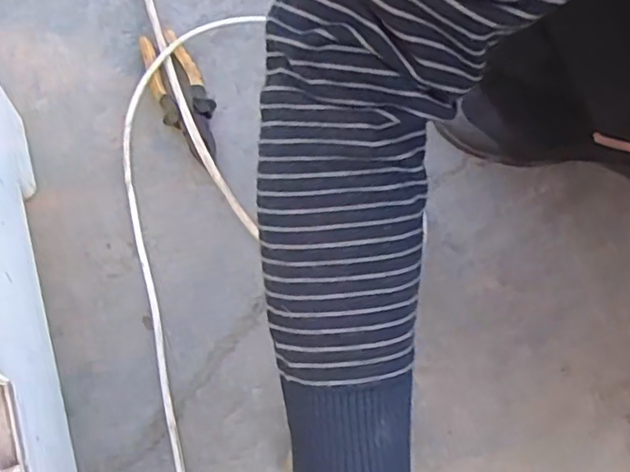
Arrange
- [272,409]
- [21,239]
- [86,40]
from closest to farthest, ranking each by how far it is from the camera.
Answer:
[21,239]
[272,409]
[86,40]

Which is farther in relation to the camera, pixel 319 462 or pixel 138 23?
pixel 138 23

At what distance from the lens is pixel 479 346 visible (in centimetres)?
57.9

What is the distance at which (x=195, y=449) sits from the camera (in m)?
0.530

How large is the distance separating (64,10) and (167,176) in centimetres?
26.2

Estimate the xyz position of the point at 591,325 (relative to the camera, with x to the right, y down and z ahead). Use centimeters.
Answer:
(26.0, 8.5, 59.4)

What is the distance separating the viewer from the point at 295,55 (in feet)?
0.839

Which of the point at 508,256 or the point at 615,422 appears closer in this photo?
the point at 615,422

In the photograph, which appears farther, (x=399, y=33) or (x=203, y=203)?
(x=203, y=203)

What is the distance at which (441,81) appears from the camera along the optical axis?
26.7cm

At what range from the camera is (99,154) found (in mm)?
632

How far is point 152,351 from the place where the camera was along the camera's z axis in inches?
22.00

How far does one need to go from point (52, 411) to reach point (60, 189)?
0.839 ft

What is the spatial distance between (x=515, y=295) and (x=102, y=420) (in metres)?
0.396

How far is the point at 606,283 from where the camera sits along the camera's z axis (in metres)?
0.609

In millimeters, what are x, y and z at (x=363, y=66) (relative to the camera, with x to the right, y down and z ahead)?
(20, -70, 258)

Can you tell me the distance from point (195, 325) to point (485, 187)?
0.318 m

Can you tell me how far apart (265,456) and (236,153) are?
29.6 cm

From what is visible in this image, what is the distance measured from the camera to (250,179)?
2.051 feet

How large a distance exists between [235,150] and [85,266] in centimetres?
18.8

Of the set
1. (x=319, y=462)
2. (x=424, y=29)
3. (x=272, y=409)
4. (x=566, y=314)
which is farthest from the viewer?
(x=566, y=314)

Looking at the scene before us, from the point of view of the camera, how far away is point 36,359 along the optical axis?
433 millimetres

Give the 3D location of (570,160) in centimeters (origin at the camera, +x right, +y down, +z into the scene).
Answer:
(26.0, -7.7, 64.1)
